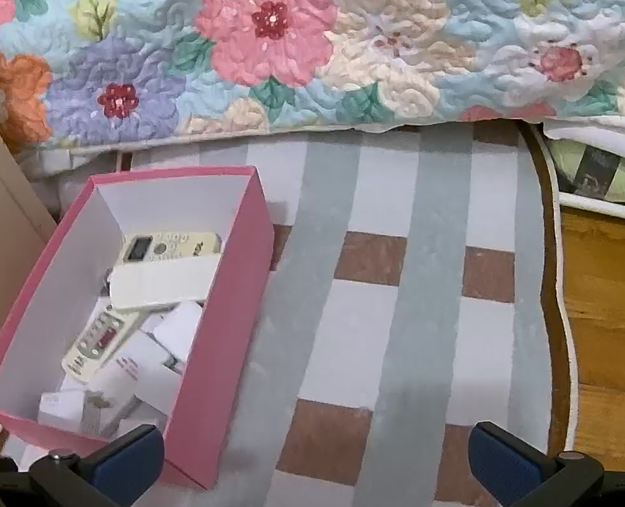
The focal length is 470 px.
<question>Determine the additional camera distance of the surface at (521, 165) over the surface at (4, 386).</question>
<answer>164mm</answer>
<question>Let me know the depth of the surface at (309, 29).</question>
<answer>450mm</answer>
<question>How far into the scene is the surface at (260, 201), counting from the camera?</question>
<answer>462mm</answer>
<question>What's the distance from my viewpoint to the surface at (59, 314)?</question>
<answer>436mm</answer>
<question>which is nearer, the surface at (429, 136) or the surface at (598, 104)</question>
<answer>the surface at (598, 104)</answer>
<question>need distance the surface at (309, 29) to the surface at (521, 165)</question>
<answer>281mm</answer>
